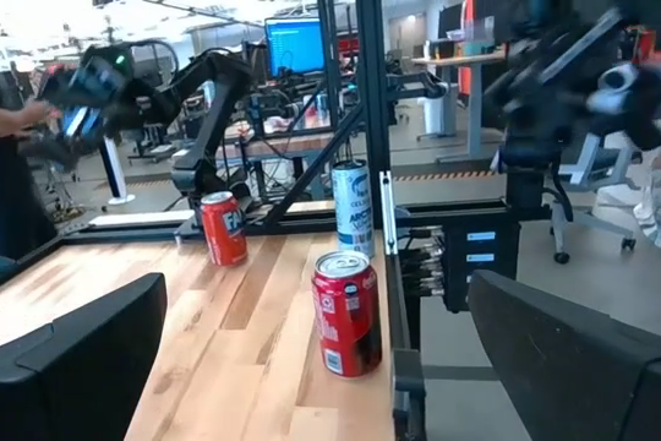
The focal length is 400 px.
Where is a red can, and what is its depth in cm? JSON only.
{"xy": [345, 276], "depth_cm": 37.6}
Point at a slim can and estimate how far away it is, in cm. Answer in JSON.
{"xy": [350, 170], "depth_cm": 59.8}
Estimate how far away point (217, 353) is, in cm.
48.7
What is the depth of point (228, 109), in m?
0.840
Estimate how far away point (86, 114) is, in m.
0.567
